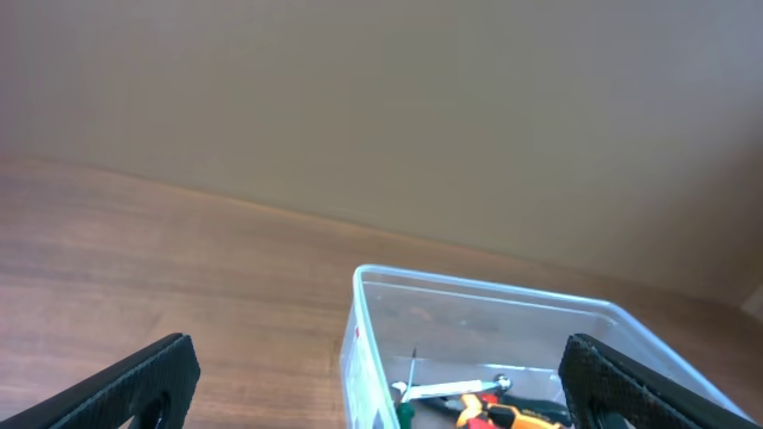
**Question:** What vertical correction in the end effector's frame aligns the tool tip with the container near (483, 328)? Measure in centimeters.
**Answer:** Go 20.5 centimeters down.

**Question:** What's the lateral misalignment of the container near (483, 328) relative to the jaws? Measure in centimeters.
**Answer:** Estimate: 10.3 centimeters right.

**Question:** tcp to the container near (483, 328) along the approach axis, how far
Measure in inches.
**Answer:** Around 9.2 inches forward.

